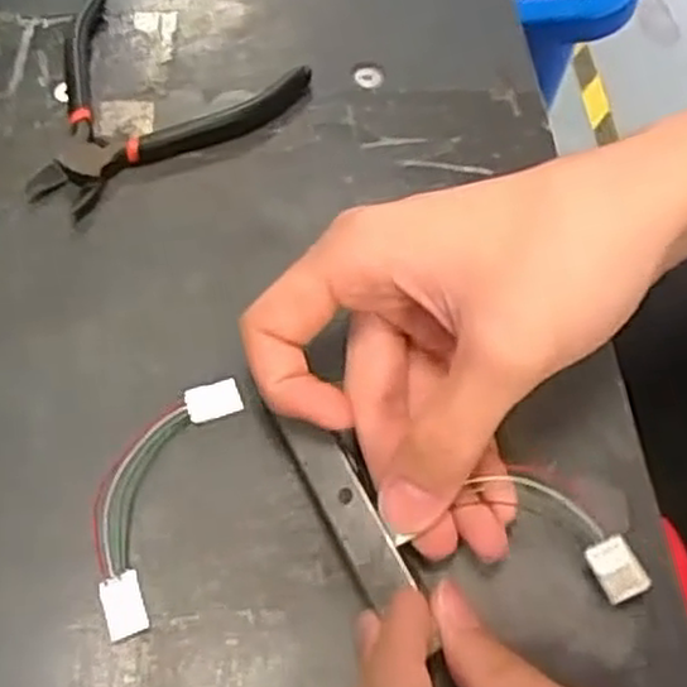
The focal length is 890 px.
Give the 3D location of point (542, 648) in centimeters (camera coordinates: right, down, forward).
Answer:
(5.7, 8.8, 27.8)

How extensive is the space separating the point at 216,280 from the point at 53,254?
62 millimetres

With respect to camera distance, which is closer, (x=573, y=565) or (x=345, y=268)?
(x=345, y=268)

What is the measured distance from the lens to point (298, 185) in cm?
35.3

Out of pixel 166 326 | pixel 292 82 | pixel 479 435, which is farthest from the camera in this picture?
pixel 292 82

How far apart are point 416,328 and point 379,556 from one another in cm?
7.0

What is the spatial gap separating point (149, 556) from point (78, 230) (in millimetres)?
128

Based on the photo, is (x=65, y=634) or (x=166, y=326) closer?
(x=65, y=634)

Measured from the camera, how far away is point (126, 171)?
0.35 m

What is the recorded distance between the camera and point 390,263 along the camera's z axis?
0.846 ft

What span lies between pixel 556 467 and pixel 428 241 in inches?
3.73

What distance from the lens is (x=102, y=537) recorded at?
283 millimetres

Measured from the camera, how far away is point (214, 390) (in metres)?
0.31

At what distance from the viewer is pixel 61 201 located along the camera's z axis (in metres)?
0.34

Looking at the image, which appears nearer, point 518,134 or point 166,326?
point 166,326

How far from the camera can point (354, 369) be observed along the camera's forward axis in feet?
0.94

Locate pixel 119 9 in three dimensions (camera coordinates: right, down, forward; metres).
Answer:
(-0.106, -0.157, 0.402)

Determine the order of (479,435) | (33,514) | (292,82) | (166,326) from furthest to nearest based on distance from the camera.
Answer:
(292,82), (166,326), (33,514), (479,435)

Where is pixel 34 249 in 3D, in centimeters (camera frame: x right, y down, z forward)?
(-11.6, -3.5, 32.8)

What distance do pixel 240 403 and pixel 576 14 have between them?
499mm

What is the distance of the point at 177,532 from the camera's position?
0.936ft

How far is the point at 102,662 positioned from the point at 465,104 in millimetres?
258

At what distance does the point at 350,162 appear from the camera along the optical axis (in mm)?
360
